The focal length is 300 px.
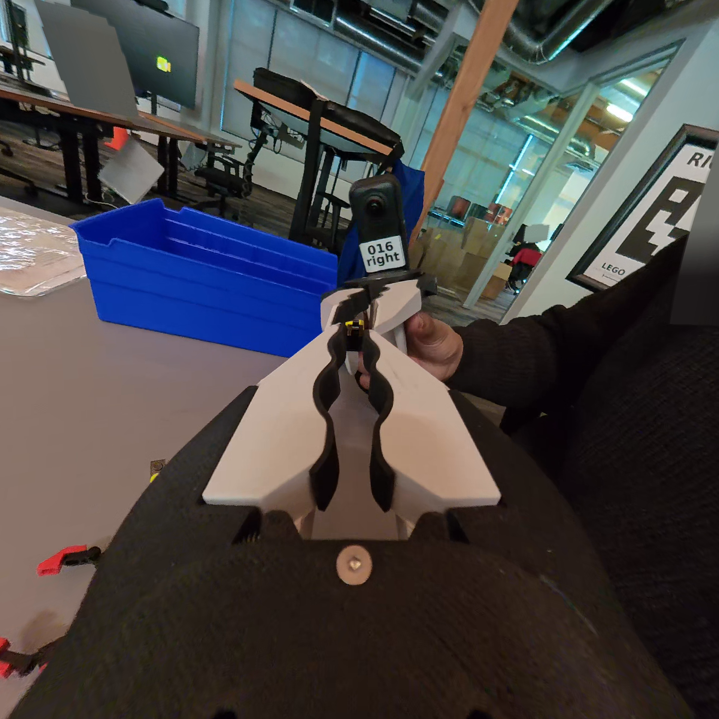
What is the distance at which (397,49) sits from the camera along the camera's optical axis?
4725 mm

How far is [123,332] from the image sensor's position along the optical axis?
0.335 metres

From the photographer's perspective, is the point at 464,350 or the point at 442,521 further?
the point at 464,350

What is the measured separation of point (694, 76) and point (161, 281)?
3.460 meters

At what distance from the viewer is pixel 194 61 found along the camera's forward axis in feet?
14.504

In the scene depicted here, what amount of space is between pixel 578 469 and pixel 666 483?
2.61 inches

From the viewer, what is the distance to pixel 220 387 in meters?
0.315

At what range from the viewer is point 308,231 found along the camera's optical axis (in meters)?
2.011

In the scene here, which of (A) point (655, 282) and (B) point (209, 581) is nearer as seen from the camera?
(B) point (209, 581)

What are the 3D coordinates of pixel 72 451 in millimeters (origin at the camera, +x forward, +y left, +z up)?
(215, 205, -65)

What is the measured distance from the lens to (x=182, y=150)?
13.895 feet

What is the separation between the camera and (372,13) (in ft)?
13.628

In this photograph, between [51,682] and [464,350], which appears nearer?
[51,682]

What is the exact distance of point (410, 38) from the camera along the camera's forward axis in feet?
15.172

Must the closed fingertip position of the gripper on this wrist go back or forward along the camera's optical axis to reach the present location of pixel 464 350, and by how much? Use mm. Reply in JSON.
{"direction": "forward", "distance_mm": 186}

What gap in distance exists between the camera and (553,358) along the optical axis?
1.207 ft

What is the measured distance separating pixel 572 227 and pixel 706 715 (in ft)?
10.348

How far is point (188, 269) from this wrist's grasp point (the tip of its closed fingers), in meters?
0.249

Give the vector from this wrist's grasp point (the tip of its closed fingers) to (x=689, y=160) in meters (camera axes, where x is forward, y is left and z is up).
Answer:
(0.411, -0.616, 0.356)

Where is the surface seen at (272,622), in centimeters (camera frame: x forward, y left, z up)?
(4.4, 1.3, -3.8)

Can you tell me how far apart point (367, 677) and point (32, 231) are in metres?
0.664

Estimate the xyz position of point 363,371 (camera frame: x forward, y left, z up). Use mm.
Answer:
(264, -4, -11)

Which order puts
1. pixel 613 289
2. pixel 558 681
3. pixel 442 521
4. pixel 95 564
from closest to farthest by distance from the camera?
pixel 558 681, pixel 442 521, pixel 95 564, pixel 613 289

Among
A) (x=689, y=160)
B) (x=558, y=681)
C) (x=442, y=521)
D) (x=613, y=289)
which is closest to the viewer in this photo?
(x=558, y=681)

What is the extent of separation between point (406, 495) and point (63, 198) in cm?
354.8

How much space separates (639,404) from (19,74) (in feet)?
10.293

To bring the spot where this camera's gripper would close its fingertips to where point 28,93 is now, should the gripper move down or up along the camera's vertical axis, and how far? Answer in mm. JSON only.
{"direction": "up", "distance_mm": 1432}
